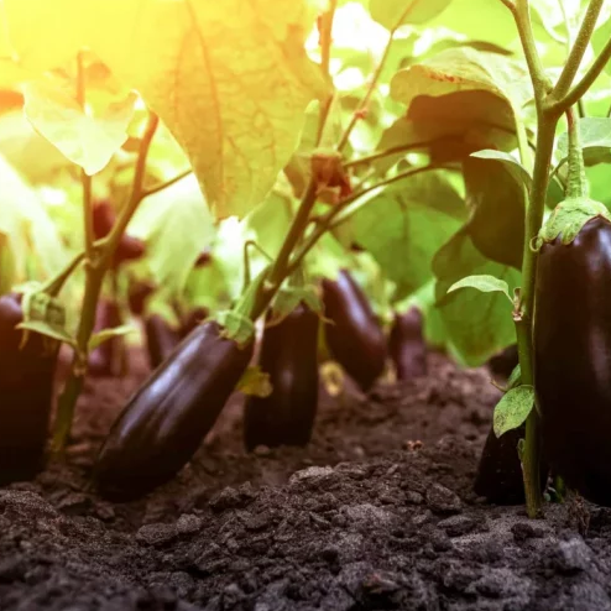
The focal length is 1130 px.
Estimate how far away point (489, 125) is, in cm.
90.2
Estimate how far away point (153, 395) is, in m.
0.904
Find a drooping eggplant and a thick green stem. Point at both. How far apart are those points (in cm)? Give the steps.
Drooping eggplant: at (593, 369), depth ≈ 69.9 cm
Thick green stem: at (528, 302), depth ≈ 75.5 cm
Offset across the image ≈ 5.4 cm
Depth offset = 75.5 − 69.9 = 5.6 cm
Distance = √(offset across the image² + depth offset²) = √(5.4² + 5.6²) = 7.8 cm
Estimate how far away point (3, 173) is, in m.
1.142
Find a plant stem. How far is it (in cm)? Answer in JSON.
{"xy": [94, 294], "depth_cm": 96.8}
